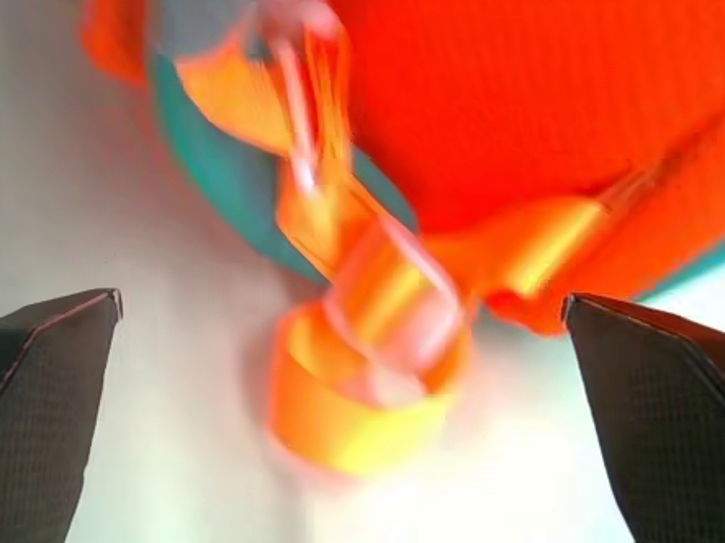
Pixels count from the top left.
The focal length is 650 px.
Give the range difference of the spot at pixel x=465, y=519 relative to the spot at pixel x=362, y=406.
About 2.8 centimeters

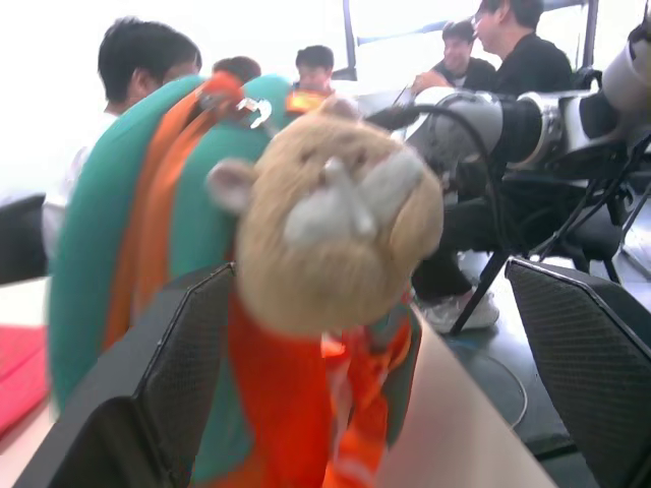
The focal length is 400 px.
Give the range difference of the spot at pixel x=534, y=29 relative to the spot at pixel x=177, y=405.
About 96.0 centimeters

